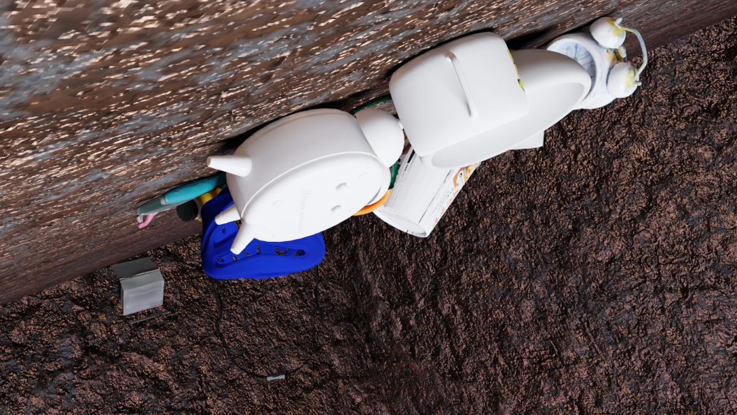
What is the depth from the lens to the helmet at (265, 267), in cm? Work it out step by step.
Edge pixels: (227, 187), (238, 368)
Actual size across the line of sight ~ 21.6 cm
Size in the image = sqrt((238 - 227)**2 + (368 - 187)**2) = 181 px
Focal length ~ 620 px
Distance from the camera = focal length * actual size / size in the image = 620 * 21.6 / 181 = 74.0 cm
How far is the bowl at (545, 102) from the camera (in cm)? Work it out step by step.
Edge pixels: (544, 49), (451, 167)
Actual size across the line of sight ~ 14.8 cm
Size in the image = sqrt((544 - 451)**2 + (167 - 49)**2) = 150 px
Distance from the camera = focal length * actual size / size in the image = 620 * 14.8 / 150 = 61.2 cm
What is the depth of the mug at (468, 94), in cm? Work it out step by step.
Edge pixels: (398, 116), (515, 67)
Actual size across the line of sight ~ 9.4 cm
Size in the image = sqrt((515 - 398)**2 + (116 - 67)**2) = 127 px
Distance from the camera = focal length * actual size / size in the image = 620 * 9.4 / 127 = 45.9 cm
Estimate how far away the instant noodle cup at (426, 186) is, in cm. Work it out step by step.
Edge pixels: (374, 213), (480, 163)
Actual size across the line of sight ~ 15.6 cm
Size in the image = sqrt((480 - 374)**2 + (213 - 163)**2) = 117 px
Distance from the camera = focal length * actual size / size in the image = 620 * 15.6 / 117 = 82.7 cm
